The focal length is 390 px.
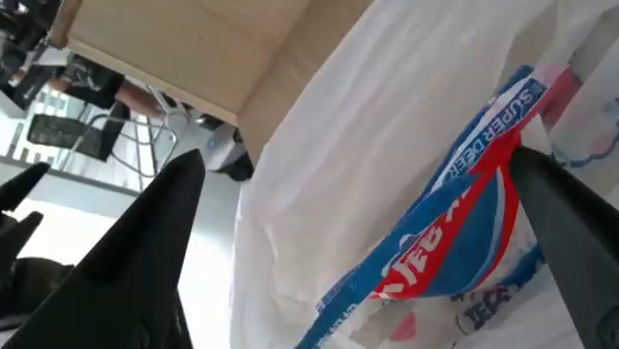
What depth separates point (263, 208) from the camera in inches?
9.26

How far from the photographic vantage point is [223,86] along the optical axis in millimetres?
587

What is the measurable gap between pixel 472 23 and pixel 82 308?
9.13 inches

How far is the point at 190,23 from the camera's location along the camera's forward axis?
0.519 meters

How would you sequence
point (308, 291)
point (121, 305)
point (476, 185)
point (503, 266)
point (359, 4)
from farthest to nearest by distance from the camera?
point (359, 4) → point (308, 291) → point (503, 266) → point (476, 185) → point (121, 305)

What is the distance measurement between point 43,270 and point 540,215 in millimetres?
543

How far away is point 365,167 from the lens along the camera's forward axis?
0.834 ft

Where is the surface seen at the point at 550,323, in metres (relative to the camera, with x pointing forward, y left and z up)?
(0.184, -0.118, -0.073)

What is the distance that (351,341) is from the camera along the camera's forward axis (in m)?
0.277

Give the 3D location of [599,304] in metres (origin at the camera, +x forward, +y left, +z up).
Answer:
(0.078, -0.060, -0.027)

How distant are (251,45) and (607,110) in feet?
1.469

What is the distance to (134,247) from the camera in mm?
83

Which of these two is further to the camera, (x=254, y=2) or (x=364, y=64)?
(x=254, y=2)

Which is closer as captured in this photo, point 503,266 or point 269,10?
point 503,266

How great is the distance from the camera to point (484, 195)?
0.540ft

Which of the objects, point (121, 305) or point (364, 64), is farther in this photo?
point (364, 64)

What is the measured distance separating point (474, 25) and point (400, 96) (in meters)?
0.058

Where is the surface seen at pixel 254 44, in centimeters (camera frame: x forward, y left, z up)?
(56.1, 7.8, 18.5)

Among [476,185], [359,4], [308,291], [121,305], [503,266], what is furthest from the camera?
[359,4]

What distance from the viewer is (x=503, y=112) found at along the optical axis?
0.150 meters

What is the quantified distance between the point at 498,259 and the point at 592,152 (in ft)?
0.319

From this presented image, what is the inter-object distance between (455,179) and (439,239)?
0.038m

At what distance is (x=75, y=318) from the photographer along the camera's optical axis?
0.070m
